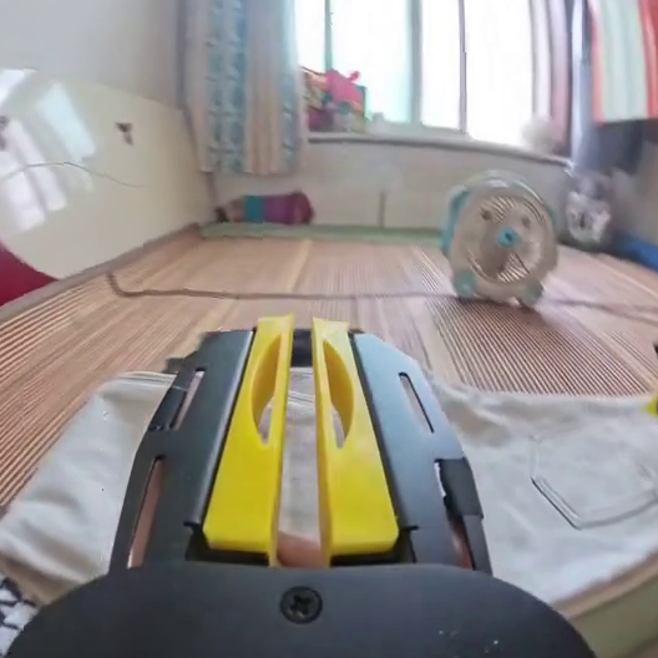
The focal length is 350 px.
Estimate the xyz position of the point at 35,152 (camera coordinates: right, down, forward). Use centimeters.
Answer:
(-92.4, -57.7, 78.9)

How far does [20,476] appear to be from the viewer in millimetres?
387

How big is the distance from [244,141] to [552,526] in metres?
2.390

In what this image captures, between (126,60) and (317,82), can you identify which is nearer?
(126,60)

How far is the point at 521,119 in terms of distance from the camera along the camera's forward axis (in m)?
2.324

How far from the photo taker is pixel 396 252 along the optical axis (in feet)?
5.602

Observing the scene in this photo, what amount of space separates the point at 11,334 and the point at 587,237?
2.933 meters

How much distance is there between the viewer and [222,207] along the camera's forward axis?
2382 millimetres

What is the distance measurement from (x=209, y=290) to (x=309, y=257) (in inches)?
22.37

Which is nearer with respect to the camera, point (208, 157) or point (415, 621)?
point (415, 621)

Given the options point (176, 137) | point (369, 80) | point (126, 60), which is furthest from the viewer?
point (369, 80)

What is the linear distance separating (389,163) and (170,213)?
1.444m

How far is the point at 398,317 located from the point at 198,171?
1.899m

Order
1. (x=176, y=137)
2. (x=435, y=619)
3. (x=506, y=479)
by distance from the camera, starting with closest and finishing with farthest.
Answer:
1. (x=435, y=619)
2. (x=506, y=479)
3. (x=176, y=137)

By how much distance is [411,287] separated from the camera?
1.175 m

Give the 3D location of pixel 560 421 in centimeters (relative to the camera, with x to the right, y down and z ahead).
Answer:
(40.1, 15.5, 52.0)

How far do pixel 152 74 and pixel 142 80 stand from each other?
0.156 meters

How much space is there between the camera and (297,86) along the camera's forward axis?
1923mm

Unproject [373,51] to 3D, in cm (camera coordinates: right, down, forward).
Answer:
(36.1, -206.8, 214.9)

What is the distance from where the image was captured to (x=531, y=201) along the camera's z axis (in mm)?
994

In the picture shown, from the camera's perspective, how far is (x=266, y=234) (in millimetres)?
2026

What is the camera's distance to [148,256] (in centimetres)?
147.7

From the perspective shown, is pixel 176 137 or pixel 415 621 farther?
pixel 176 137
